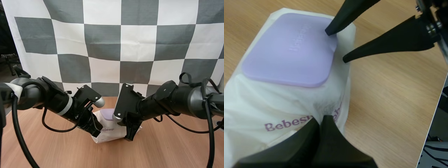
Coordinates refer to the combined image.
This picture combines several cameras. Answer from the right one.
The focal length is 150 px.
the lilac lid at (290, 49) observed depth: 125 mm
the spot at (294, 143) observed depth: 74 mm
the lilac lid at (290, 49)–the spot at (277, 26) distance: 44 mm
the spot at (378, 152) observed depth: 206 mm
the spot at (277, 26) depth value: 150 mm
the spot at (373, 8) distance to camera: 303 mm
